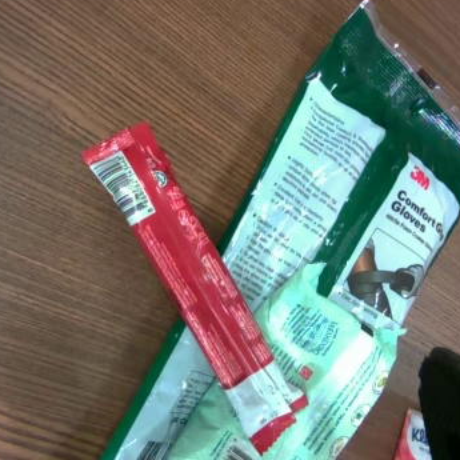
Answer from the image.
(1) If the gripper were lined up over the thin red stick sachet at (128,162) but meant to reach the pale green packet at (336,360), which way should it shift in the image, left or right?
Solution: Right.
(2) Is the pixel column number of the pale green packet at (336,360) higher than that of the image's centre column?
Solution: Yes.
